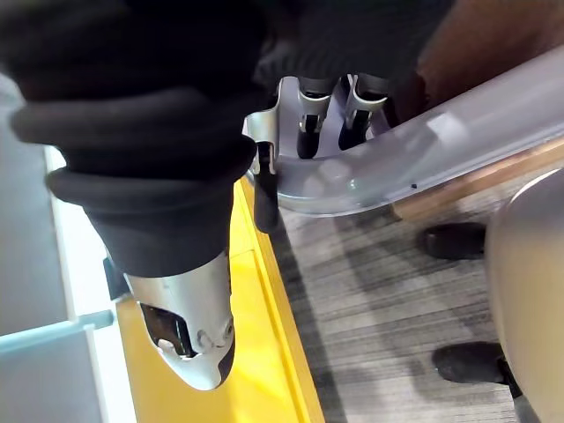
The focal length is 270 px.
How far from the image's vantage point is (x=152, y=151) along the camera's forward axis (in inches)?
2.07

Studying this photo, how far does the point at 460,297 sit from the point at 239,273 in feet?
1.452

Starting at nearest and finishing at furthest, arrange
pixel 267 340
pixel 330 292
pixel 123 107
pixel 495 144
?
pixel 123 107 → pixel 495 144 → pixel 267 340 → pixel 330 292

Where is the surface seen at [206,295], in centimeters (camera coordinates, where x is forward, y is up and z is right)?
(7.9, -2.2, -2.1)

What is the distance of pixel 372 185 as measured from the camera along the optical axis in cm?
11.9

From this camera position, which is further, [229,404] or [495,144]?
[229,404]

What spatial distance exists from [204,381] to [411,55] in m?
0.120

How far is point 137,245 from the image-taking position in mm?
66

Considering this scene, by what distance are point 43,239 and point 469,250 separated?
1.184 meters

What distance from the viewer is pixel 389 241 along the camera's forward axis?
1.940ft

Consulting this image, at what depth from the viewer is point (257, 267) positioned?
56.4 cm

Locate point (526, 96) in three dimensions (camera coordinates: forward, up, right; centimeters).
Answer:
(10.0, 4.8, 9.6)

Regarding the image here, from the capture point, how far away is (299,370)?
545 mm

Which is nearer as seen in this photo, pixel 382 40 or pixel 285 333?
pixel 382 40

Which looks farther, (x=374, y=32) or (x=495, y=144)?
(x=495, y=144)

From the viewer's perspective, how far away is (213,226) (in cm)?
7.0

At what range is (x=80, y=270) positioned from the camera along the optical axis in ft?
2.849

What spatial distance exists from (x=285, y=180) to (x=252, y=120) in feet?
0.107

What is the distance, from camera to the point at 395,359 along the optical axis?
0.577m

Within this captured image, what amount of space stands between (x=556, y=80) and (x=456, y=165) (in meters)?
0.047

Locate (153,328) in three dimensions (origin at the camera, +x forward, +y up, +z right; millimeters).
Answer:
(82, -33, -38)

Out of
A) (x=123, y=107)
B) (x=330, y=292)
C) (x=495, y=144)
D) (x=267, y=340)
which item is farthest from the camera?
(x=330, y=292)

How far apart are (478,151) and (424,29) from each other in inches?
2.49
